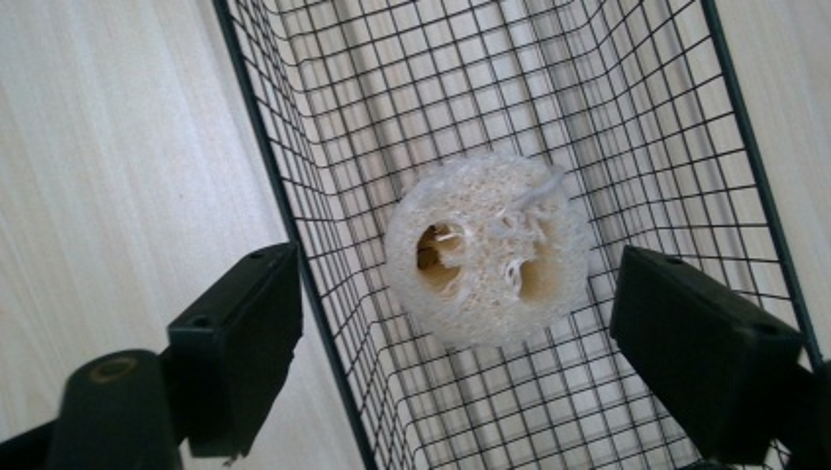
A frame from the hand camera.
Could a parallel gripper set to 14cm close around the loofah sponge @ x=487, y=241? yes
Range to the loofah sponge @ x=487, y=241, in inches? around 5.1in
